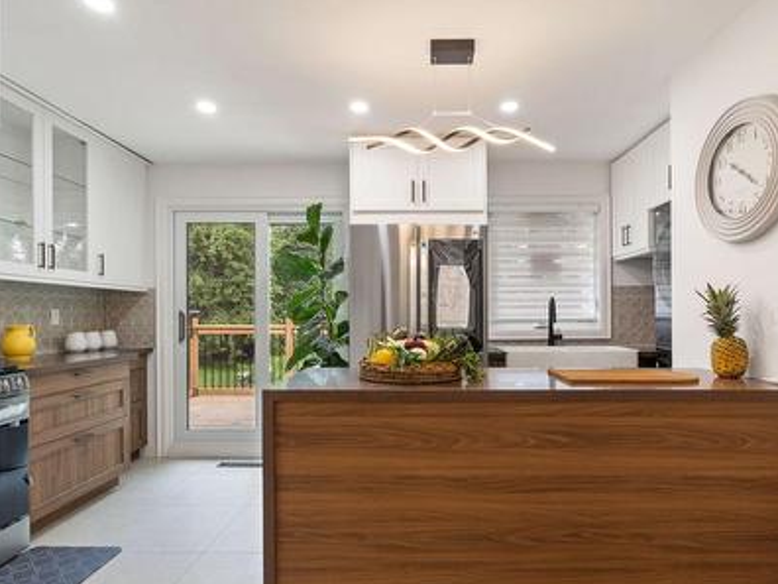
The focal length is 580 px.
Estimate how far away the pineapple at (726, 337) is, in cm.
216.6
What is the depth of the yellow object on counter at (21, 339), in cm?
340.2
